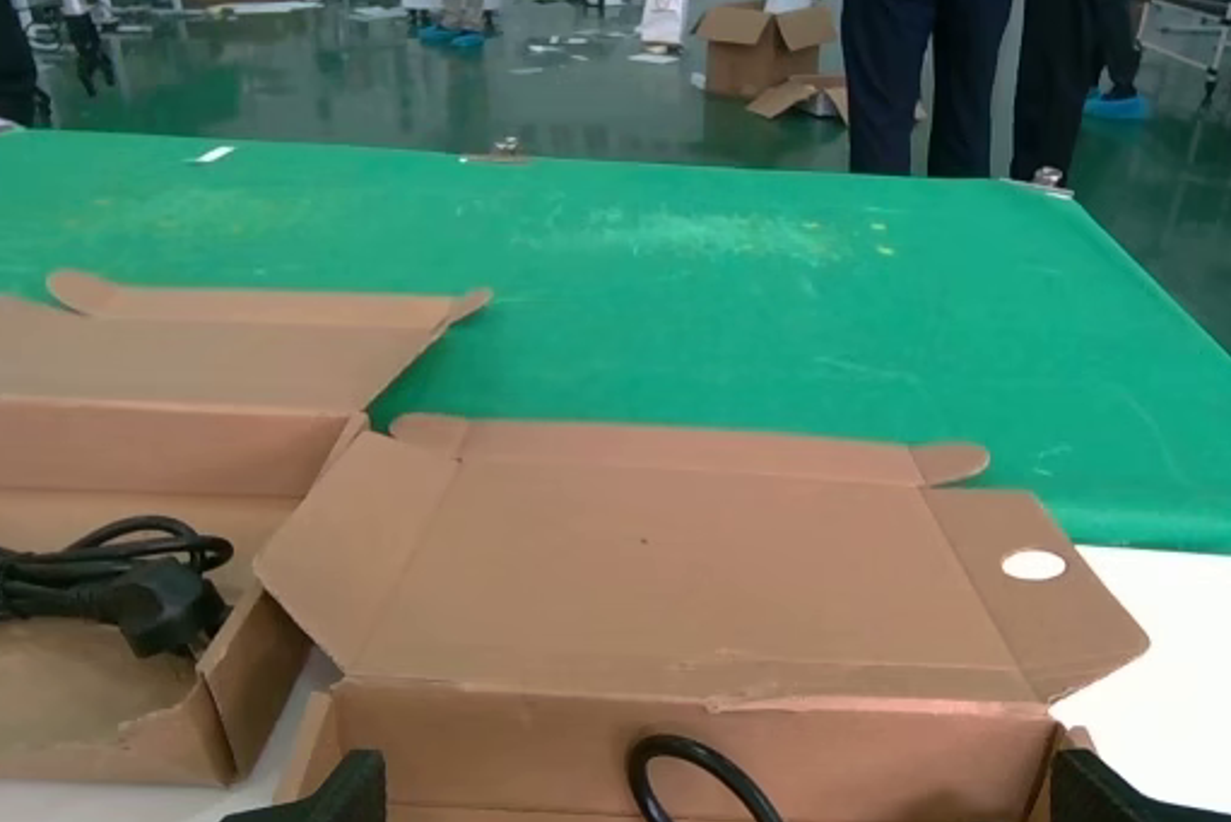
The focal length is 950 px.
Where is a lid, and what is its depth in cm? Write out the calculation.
Location: (504, 555)
Edges: (271, 543), (1106, 592)
Size in pixels = sqrt((1106 - 271)^2 + (592 - 543)^2) = 836 px
True size: about 31.6 cm
Depth = focal length * true size / size in pixels = 950 * 31.6 / 836 = 35.9 cm
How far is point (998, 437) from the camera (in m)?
0.519
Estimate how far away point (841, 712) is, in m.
0.308
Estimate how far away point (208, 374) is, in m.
0.508
